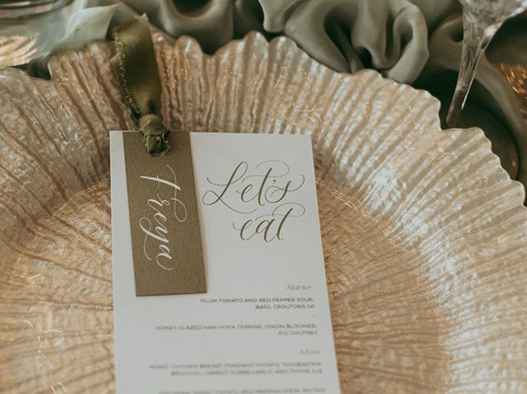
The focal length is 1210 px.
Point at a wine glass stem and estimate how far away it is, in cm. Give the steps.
Location: (469, 62)
Endpoints: (451, 126), (479, 22)
Size in the image = √((479 − 451)² + (126 − 22)²) = 108 px
Physical size ≈ 5.9 cm
Depth = focal length × physical size ÷ size in the image = 1210 × 5.9 ÷ 108 = 66.1 cm
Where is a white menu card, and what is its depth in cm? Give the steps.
Location: (239, 272)
Endpoints: (219, 393), (236, 134)
Size in the image = √((236 − 219)² + (393 − 134)²) = 260 px
Physical size ≈ 12.8 cm
Depth = focal length × physical size ÷ size in the image = 1210 × 12.8 ÷ 260 = 59.6 cm
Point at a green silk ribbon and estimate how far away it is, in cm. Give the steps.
Location: (141, 80)
Endpoints: (128, 22), (157, 153)
Size in the image = √((157 − 128)² + (153 − 22)²) = 134 px
Physical size ≈ 7.3 cm
Depth = focal length × physical size ÷ size in the image = 1210 × 7.3 ÷ 134 = 65.9 cm
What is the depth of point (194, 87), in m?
0.666
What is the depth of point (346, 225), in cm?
63.3
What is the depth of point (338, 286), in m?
0.604
